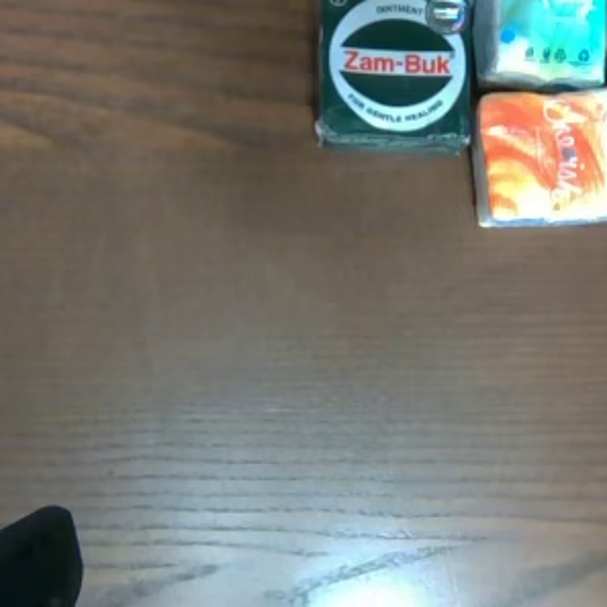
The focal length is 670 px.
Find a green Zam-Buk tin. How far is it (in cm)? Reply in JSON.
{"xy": [395, 37], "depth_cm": 26.9}
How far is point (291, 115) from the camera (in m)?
0.288
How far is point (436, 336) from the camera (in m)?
0.299
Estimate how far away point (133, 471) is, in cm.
28.4
